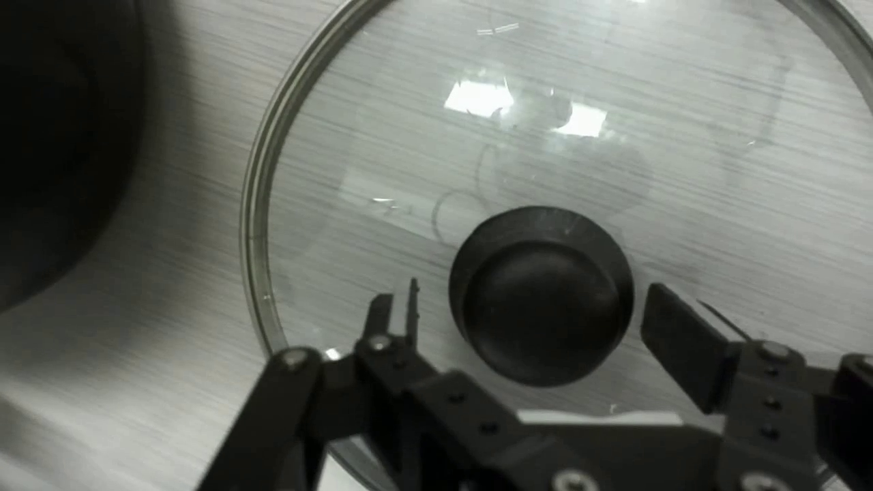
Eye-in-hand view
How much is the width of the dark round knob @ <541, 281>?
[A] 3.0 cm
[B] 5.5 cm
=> B
